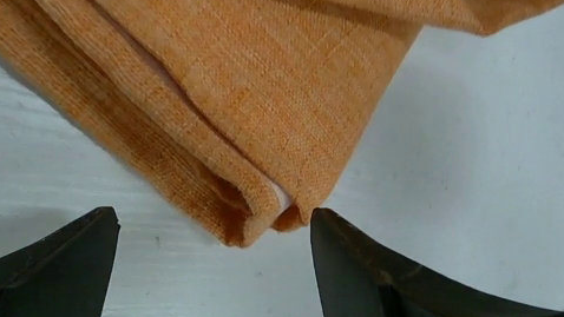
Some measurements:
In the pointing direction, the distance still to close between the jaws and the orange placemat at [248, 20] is 3 inches.
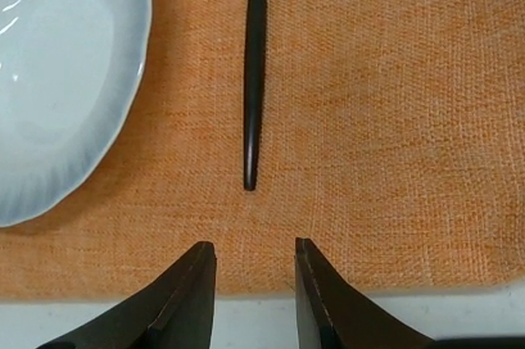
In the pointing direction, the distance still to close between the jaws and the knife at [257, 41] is 5 inches.
